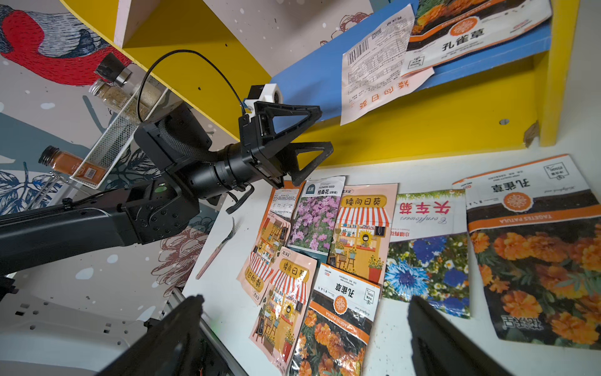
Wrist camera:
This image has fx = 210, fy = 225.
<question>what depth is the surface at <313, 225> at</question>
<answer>Somewhere near 0.424 m.</answer>
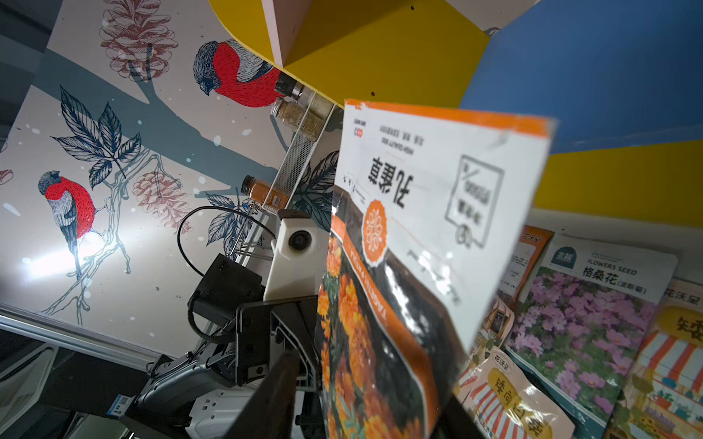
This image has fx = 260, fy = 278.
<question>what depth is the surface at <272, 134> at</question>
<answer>Somewhere near 0.684 m.</answer>
